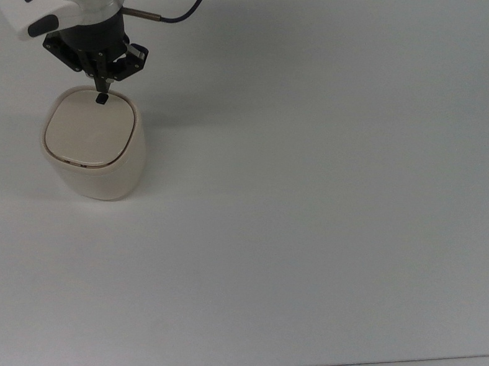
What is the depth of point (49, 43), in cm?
66.6
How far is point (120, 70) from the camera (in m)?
0.69
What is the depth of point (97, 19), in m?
0.57
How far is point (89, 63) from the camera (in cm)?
68.1
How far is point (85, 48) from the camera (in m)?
0.62
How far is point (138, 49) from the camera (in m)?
0.67
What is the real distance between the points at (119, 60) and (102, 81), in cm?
3.9
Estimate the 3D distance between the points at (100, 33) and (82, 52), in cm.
6.7
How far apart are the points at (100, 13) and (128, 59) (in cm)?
11.3
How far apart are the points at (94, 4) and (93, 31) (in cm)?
4.8
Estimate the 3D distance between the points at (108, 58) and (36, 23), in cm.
13.9
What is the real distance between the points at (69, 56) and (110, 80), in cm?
6.4
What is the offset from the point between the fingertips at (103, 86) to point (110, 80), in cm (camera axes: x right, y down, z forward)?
1.4, -0.5, -2.5
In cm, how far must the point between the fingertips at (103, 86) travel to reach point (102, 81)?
3.3
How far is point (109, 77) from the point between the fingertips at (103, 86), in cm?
4.0
